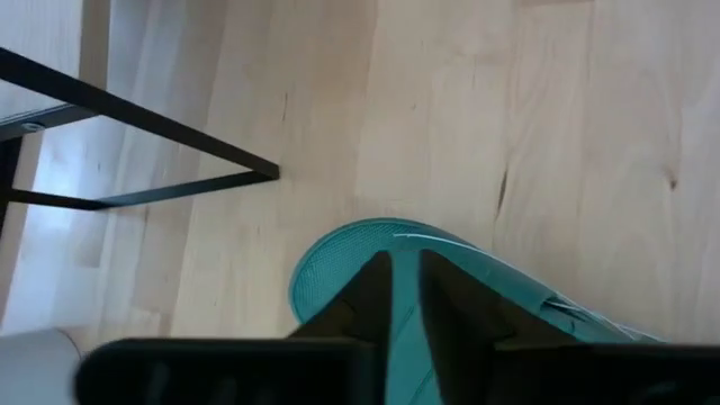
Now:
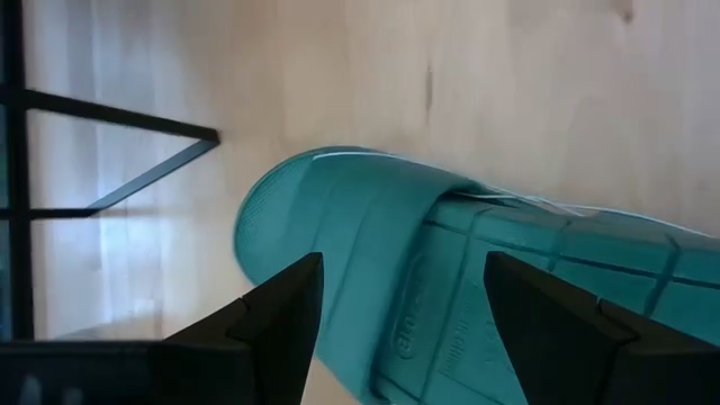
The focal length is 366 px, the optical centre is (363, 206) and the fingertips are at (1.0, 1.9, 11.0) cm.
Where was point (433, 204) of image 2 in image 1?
[538, 310]
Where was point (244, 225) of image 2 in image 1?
[306, 270]
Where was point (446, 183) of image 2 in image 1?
[543, 295]
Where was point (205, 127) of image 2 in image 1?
[270, 163]
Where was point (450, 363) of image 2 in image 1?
out of view
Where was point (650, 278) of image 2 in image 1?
out of view
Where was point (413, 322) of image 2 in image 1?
out of view
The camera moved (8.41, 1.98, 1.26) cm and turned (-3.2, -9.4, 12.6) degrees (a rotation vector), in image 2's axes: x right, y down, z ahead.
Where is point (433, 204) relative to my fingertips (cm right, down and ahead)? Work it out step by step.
Same point in image 1: (538, 310)
Lens distortion: small
Corrected for the turn = (538, 310) rotated by (3.2, 9.4, -12.6) degrees = (635, 247)
Parallax in x = 635 - 433 = 202 px
Pixels from centre = 635 - 363 = 272 px
Depth = (focal length · move right - pixels from centre · move ahead) / parallax = (366 · 8.41 - 272 · 1.26) / 202 = (3078.06 - 342.72) / 202 = 2735.34 / 202 = 13.5 cm
Right of the camera = (x - centre x) · depth / focal length = (433 - 363) · 13.5 / 366 = 2.6 cm
Down from the camera = (y - centre y) · depth / focal length = (204 - 206) · 13.5 / 366 = -0.1 cm
From the fingertips = (right, down, depth) - fingertips = (2.6, -0.1, 13.5) - (1.0, 1.9, 11.0) = (1.6, -2.0, 2.5) cm
Between the fingers? no
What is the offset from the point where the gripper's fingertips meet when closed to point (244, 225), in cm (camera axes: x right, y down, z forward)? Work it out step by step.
Same point in image 1: (306, 270)
Lens distortion: small
Corrected for the turn = (306, 270) rotated by (3.2, 9.4, -12.6) degrees = (379, 253)
Parallax in x = 379 - 244 = 135 px
Pixels from centre = 379 - 363 = 16 px
Depth = (focal length · move right - pixels from centre · move ahead) / parallax = (366 · 8.41 - 16 · 1.26) / 135 = (3078.06 - 20.16) / 135 = 3057.9 / 135 = 22.7 cm
Right of the camera = (x - centre x) · depth / focal length = (244 - 363) · 22.7 / 366 = -7.4 cm
Down from the camera = (y - centre y) · depth / focal length = (225 - 206) · 22.7 / 366 = 1.2 cm
From the fingertips = (right, down, depth) - fingertips = (-7.4, 1.2, 22.7) - (1.0, 1.9, 11.0) = (-8.4, -0.7, 11.7) cm
Between the fingers? no
